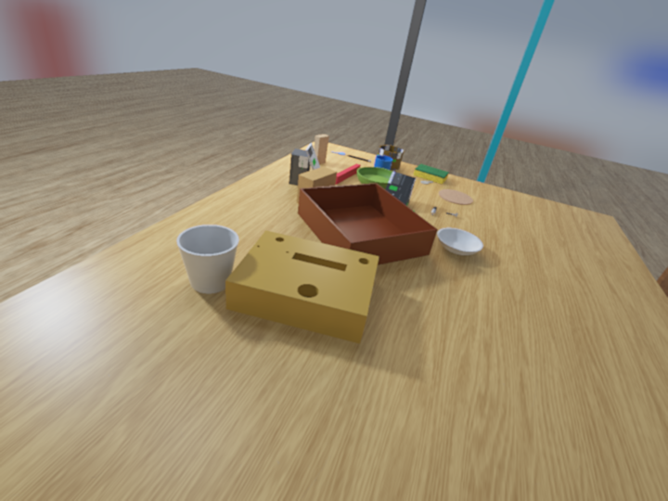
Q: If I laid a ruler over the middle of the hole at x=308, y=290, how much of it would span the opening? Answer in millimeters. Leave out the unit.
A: 32
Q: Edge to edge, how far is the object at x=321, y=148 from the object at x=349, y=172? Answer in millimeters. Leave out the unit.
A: 98
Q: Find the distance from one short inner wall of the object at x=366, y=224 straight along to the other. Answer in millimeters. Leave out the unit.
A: 230
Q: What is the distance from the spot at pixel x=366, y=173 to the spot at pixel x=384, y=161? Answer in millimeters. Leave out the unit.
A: 74
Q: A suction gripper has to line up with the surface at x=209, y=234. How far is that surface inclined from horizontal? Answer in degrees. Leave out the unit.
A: 80
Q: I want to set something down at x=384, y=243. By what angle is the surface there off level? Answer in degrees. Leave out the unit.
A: 90
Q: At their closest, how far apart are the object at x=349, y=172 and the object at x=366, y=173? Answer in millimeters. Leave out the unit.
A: 15
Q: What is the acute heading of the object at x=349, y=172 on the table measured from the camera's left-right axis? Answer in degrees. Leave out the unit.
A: 60
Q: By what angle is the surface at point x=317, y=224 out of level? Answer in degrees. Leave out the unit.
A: 90
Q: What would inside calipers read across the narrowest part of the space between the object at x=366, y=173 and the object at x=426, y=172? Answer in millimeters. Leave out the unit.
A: 111
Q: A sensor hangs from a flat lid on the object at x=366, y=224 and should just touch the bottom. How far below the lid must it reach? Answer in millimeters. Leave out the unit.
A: 60
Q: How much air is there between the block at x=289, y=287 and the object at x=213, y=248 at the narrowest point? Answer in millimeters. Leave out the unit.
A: 12
